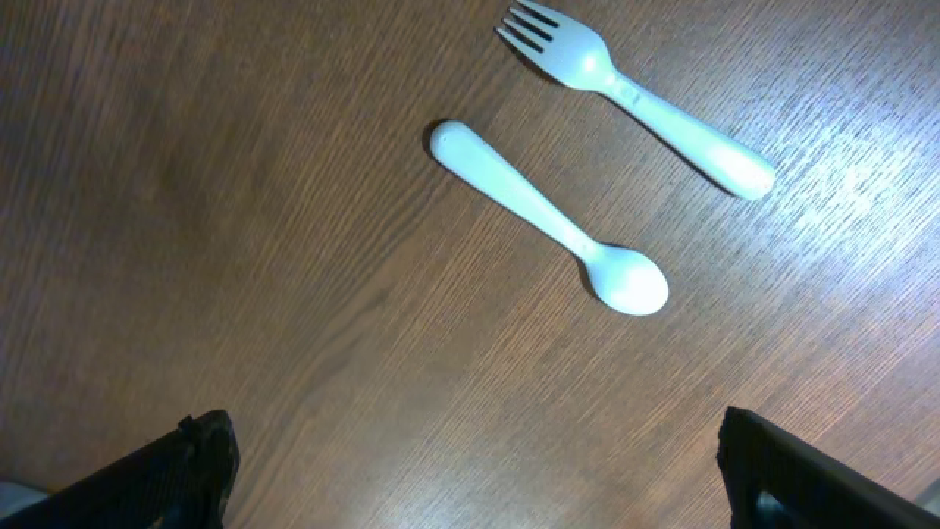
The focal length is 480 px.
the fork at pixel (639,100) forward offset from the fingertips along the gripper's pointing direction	6.7 inches
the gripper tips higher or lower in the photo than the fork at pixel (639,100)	lower
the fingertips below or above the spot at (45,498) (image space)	above
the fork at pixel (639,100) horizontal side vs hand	right
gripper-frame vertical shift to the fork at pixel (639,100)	up by 1.9 inches
